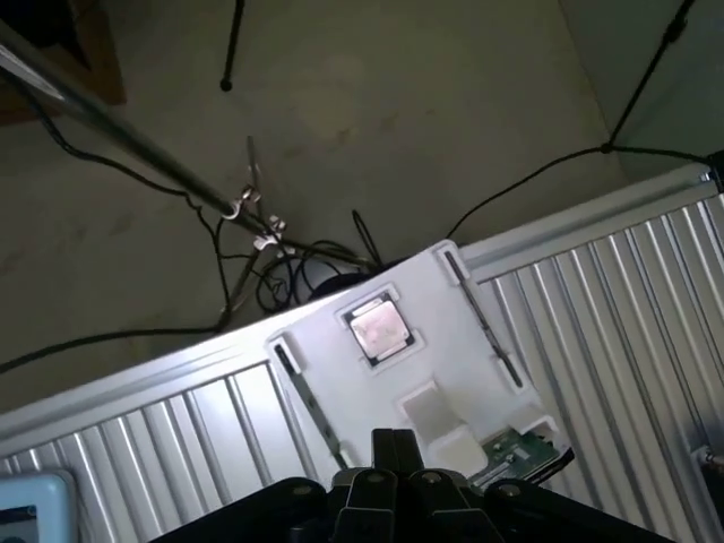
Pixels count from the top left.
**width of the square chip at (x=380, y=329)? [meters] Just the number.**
0.044

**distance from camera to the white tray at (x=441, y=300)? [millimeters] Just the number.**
405

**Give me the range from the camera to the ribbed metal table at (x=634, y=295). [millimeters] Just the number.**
424

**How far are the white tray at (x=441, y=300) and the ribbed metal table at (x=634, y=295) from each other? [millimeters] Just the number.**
190

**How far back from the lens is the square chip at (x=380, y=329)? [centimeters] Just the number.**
38.8

